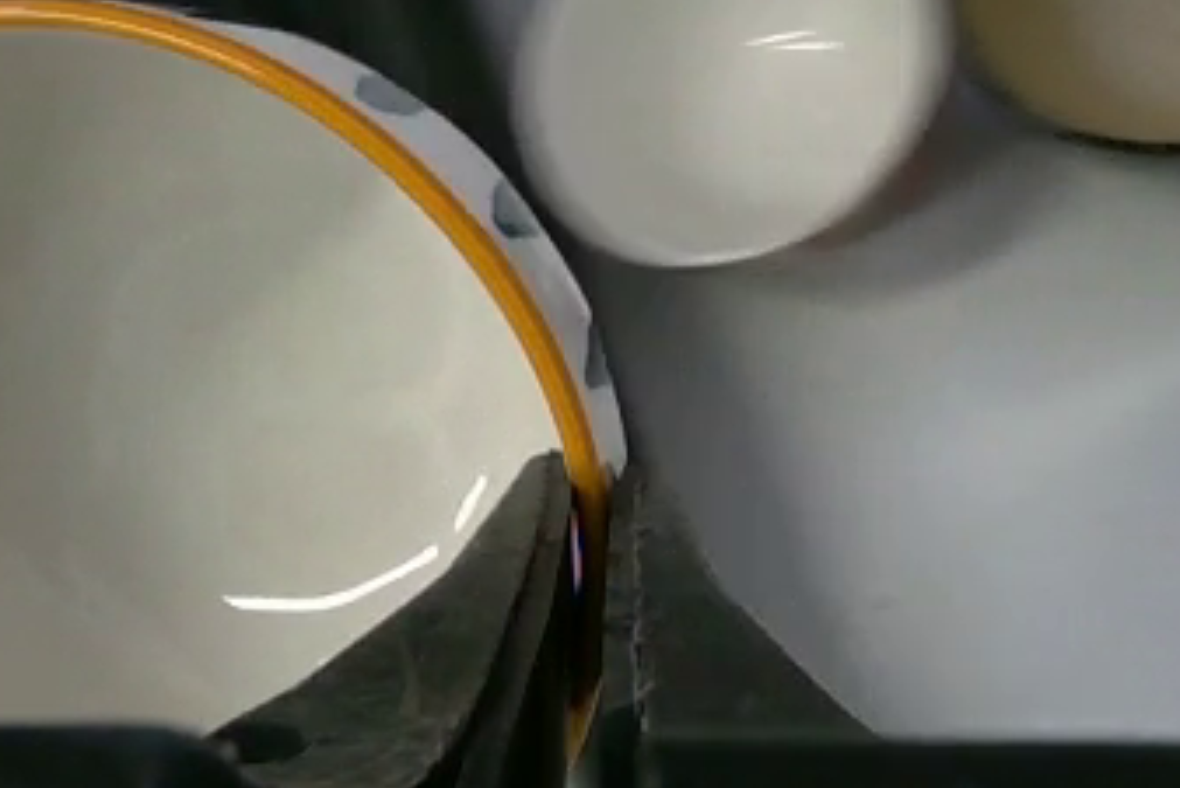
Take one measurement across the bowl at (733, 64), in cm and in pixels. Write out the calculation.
Physical size ≈ 12.2 cm
Edge pixels: (516, 98), (939, 38)
Size in pixels = √((939 − 516)² + (98 − 38)²) = 427 px
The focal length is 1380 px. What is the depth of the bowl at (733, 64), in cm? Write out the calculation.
Depth = focal length × physical size / size in pixels = 1380 × 12.2 / 427 = 39.4 cm
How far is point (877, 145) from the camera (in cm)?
38.7
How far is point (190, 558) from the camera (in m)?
0.184
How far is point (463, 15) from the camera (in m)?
0.458
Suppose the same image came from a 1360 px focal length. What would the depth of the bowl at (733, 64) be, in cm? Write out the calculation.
Depth = focal length × physical size / size in pixels = 1360 × 12.2 / 427 = 38.9 cm
